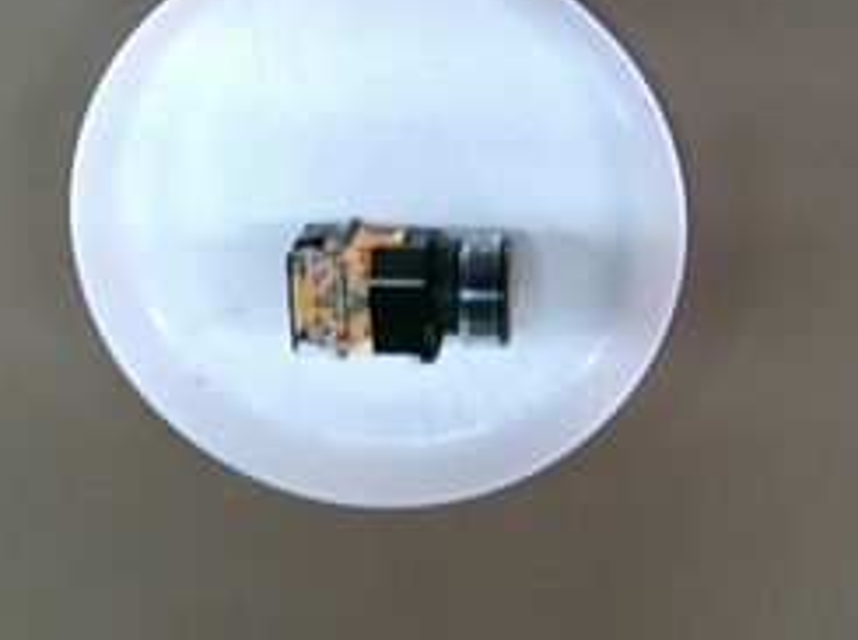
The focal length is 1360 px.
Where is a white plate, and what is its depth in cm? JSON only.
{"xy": [400, 75], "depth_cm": 41.1}
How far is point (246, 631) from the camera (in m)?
0.470
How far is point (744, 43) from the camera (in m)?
0.410
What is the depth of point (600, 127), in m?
0.414
